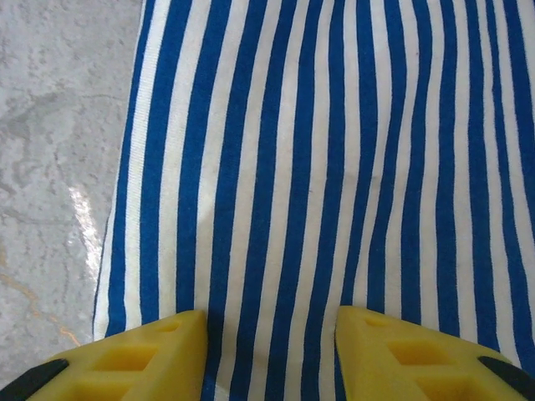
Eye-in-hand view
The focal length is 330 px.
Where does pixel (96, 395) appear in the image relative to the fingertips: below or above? Pixel (96, 395) appears below the fingertips in the image.
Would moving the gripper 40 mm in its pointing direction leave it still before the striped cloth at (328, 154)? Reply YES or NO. NO.
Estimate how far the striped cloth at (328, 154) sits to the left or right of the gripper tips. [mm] Should be 17 mm to the right.
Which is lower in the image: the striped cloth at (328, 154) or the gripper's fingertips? The gripper's fingertips are lower in the image.
